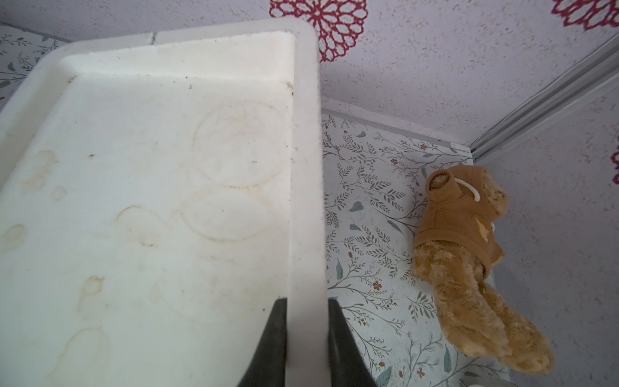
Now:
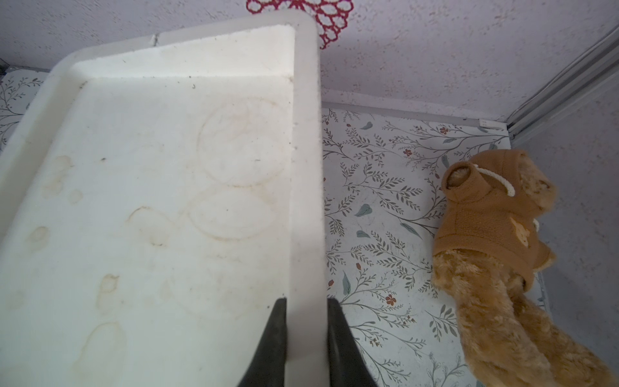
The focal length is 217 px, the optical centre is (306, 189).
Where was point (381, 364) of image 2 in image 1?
[368, 341]
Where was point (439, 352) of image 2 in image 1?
[415, 331]
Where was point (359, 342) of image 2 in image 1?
[350, 322]
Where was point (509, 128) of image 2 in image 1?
[472, 152]
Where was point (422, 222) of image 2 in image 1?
[404, 221]
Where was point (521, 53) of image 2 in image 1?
[486, 92]
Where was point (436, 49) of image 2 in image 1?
[423, 77]
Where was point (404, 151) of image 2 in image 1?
[391, 160]
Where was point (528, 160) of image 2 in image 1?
[488, 175]
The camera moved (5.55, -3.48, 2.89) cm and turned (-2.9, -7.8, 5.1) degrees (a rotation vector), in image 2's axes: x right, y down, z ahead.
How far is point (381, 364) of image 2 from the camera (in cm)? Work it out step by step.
In image 1: (368, 341)
Lens distortion: small, but non-square pixels can throw off triangulation
Depth by eye ≈ 30.2 cm
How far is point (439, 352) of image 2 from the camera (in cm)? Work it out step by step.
In image 1: (415, 331)
Lens distortion: small, but non-square pixels can throw off triangulation
Depth by eye ≈ 30.6 cm
